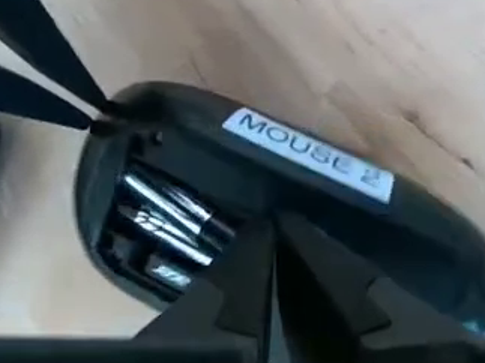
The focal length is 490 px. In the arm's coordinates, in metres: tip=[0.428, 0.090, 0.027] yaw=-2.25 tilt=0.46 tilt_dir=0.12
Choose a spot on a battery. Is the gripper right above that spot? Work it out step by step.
Battery: at (177, 218)
Going straight down, the gripper lands at: (306, 210)
Error right in the image ~ -0.025 m
Error up in the image ~ 0.002 m
Image right, in the arm's axes = (cos(yaw), sin(yaw)) = (cos(-2.25), sin(-2.25)) = (-0.628, -0.778)
Image up, in the arm's axes = (-sin(yaw), cos(yaw)) = (0.778, -0.628)
Move = error right * image right + error up * image up = -0.025 * (-0.628, -0.778) + 0.002 * (0.778, -0.628) = (0.017, 0.018) m
Goal = tip + move = (0.428, 0.090) + (0.017, 0.018) = (0.445, 0.108) m
Length of the move = sqrt(0.017**2 + 0.018**2) = 0.025 m
Lined up (within 0.02 m)? 0.025 >= 0.02, so no
